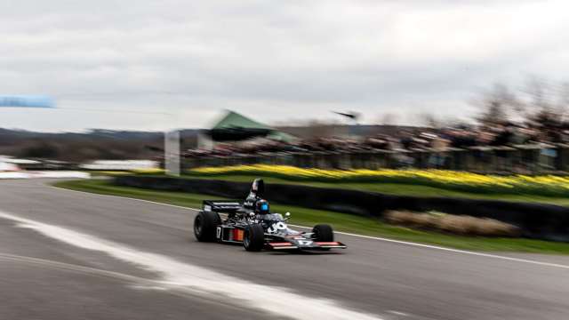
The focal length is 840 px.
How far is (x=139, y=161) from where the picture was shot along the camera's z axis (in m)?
72.3

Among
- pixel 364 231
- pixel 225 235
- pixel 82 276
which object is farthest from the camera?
pixel 364 231

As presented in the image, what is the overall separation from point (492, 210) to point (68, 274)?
854 cm

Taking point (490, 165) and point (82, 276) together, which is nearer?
point (82, 276)

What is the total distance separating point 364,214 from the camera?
1969cm

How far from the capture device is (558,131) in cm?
2008

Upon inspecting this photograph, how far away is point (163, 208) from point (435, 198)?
9.18 meters

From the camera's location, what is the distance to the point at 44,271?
1009 centimetres

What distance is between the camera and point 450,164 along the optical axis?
23.2m

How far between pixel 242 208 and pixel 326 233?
1.85 meters

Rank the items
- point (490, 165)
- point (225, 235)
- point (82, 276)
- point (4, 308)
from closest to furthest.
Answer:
point (4, 308)
point (82, 276)
point (225, 235)
point (490, 165)

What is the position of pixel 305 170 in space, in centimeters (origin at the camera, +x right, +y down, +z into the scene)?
(86, 42, 3488)

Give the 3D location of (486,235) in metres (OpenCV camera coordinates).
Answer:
(3.69, 1.37, 15.36)

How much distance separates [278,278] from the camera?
9.66 metres

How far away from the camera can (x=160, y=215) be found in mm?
20656

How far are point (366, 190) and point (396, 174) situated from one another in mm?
4174

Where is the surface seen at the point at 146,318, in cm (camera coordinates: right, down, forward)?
(-117, 134, 712)

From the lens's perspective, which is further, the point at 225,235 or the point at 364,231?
the point at 364,231

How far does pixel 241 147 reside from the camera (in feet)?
177

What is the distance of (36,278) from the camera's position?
9.52 metres

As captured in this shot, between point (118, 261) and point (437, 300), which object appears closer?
point (437, 300)

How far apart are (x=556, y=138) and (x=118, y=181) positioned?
1011 inches

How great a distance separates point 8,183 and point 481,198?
3011cm
